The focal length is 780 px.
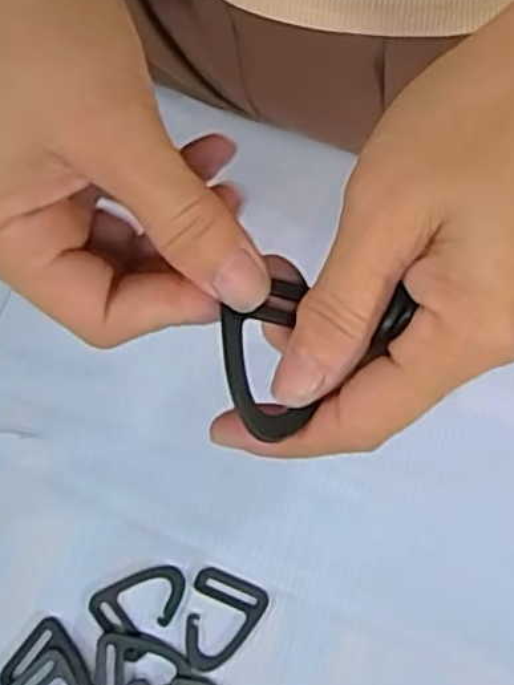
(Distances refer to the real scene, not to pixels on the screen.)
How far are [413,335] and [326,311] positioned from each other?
0.022 metres

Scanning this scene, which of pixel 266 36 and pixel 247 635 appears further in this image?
pixel 247 635

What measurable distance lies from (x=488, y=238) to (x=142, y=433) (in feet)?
0.870

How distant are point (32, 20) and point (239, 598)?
11.45 inches

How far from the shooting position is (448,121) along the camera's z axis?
17.5cm

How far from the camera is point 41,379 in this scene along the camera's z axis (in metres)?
0.412

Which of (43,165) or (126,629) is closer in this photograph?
(43,165)

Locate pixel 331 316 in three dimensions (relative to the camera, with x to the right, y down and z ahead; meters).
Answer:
(0.019, -0.007, 0.191)

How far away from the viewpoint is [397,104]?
18.5 centimetres

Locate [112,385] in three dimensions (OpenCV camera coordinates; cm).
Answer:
(-7.4, 2.2, 40.9)

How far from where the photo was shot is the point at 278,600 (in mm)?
384

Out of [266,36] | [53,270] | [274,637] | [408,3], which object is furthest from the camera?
[274,637]

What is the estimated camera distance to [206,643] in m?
0.381

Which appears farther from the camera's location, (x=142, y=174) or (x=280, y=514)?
(x=280, y=514)

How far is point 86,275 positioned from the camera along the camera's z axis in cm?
20.0

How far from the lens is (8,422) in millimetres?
409

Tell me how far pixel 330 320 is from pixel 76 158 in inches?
2.77

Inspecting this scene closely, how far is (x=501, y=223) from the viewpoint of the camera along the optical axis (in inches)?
6.76

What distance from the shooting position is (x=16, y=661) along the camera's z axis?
1.258 ft

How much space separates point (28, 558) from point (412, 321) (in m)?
0.276

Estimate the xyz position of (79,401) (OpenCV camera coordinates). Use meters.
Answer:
(-0.090, 0.030, 0.409)

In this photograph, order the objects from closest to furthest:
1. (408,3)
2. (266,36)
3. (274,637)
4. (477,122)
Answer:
(477,122)
(408,3)
(266,36)
(274,637)
